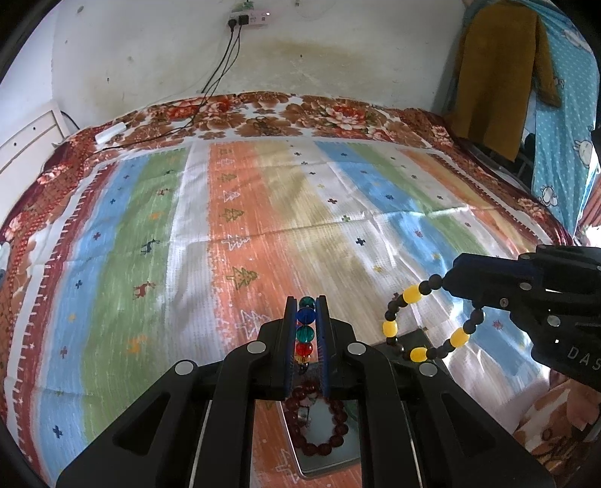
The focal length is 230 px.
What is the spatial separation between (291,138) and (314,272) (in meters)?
0.53

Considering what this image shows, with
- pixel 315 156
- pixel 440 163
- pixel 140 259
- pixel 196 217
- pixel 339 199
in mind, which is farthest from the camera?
pixel 440 163

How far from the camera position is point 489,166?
2.720ft

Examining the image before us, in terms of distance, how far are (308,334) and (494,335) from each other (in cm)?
32.0

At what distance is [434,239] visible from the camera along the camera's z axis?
40.9cm

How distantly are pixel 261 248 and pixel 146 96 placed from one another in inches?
37.71

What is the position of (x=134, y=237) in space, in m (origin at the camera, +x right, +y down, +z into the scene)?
(-0.278, -0.011, 0.319)

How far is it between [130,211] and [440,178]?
873 millimetres

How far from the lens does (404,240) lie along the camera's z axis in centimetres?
39.0

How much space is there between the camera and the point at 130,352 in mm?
189

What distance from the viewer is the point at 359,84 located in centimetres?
92.3

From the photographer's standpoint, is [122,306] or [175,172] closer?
[122,306]

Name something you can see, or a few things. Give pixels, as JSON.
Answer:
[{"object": "multicoloured bead bracelet", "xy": [305, 331]}, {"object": "tray", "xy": [328, 463]}, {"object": "power strip", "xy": [249, 11]}, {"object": "dark red bead bracelet", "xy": [316, 418]}]

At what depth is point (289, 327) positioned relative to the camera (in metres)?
0.09

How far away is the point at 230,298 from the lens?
273 millimetres

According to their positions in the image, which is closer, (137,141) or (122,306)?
(122,306)

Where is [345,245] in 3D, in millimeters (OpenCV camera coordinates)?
(71, 2, 363)

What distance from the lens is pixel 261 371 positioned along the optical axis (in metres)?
0.07
